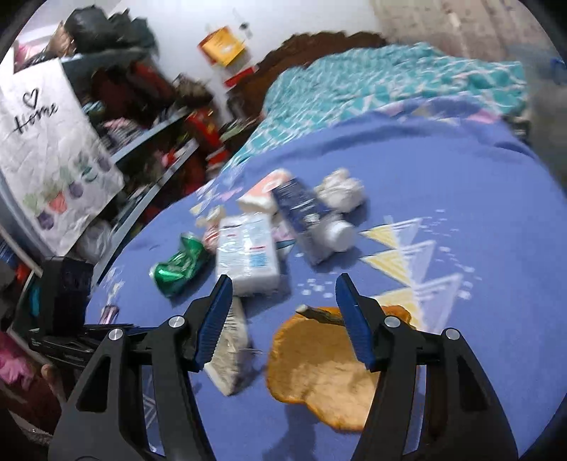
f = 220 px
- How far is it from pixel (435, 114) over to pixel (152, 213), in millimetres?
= 1576
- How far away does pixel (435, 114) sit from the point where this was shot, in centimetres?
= 32.4
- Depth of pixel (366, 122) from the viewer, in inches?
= 16.5
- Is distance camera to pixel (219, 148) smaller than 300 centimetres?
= Yes.
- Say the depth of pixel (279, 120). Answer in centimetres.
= 99.0
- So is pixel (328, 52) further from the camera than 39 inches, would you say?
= Yes.
